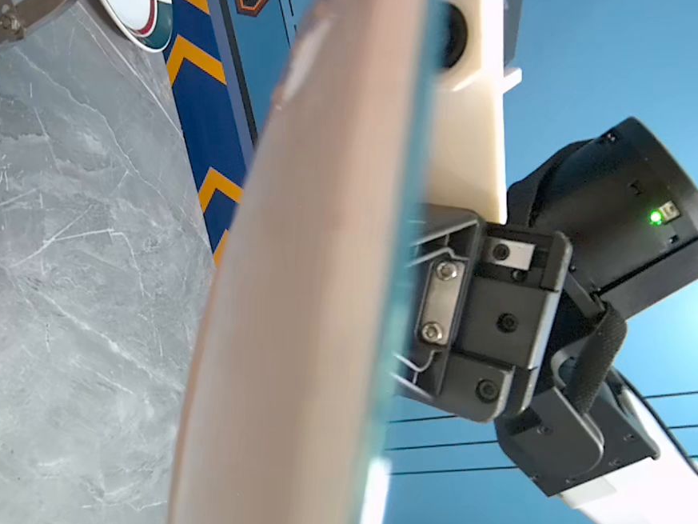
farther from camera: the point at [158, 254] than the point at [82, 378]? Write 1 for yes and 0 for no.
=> 1
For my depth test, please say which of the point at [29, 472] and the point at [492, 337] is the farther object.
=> The point at [29, 472].
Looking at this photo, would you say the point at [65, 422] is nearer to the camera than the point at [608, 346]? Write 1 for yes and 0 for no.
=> 0
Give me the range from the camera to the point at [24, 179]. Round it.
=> Roughly 35cm.
